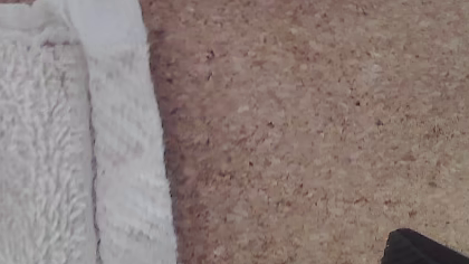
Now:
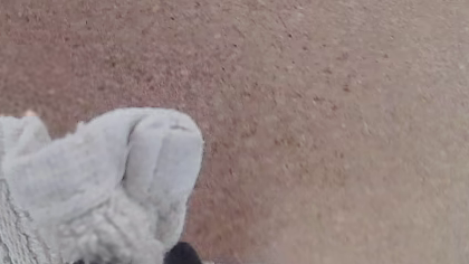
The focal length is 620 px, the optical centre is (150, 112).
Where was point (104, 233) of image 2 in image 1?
moved
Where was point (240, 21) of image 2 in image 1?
[283, 89]
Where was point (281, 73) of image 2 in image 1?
[341, 168]
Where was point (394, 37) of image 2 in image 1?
out of view
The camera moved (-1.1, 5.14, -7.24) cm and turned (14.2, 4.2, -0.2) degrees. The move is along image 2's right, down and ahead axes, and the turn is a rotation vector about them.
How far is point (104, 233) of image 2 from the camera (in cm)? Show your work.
Match in image 1: it moved, so can't triangulate
Estimated depth: about 9.6 cm
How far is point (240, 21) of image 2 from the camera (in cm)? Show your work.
Match in image 1: (283, 89)
Lens distortion: small
Without the rotation = (283, 89) rotated by (-14.2, -4.2, 0.2) degrees = (238, 244)
Shift in y = 244 - 21 = 223 px
Pixels from centre = 244 - 112 = 132 px
Depth = (focal length * move down - pixels from centre * move ahead) / shift = (620 * 5.14 - 132 * (-7.24)) / 223 = (3186.8 - (-955.68)) / 223 = 4142.48 / 223 = 18.6 cm
